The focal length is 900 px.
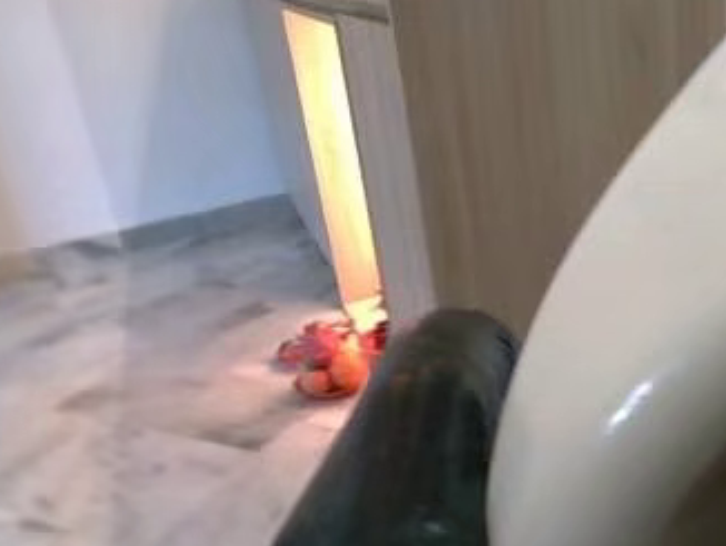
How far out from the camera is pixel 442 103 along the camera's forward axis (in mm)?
1065

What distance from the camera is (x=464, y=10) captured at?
3.395 ft

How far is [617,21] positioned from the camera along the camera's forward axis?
1065mm

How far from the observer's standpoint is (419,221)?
44.79 inches

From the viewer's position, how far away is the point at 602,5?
3.462ft

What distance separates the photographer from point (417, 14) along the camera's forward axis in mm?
1029

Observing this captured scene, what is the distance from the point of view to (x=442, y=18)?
103.5 cm

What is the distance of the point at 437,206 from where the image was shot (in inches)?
43.59

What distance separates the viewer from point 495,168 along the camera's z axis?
43.32 inches
